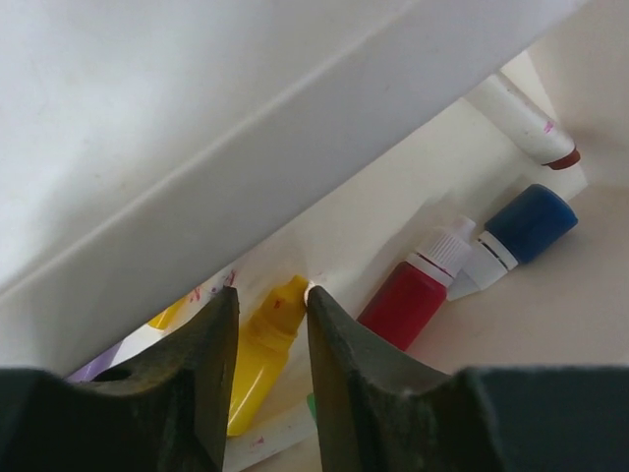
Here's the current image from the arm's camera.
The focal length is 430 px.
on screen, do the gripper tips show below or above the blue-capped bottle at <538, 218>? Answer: below
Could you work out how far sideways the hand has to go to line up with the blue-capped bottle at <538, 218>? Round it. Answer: right by 9 cm
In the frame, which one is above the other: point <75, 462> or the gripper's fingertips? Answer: the gripper's fingertips
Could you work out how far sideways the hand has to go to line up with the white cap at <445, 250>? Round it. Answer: right by 6 cm
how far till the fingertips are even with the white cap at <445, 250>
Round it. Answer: about 1 cm
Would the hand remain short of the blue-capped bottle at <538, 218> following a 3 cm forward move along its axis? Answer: no
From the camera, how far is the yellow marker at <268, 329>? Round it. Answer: about 15 cm
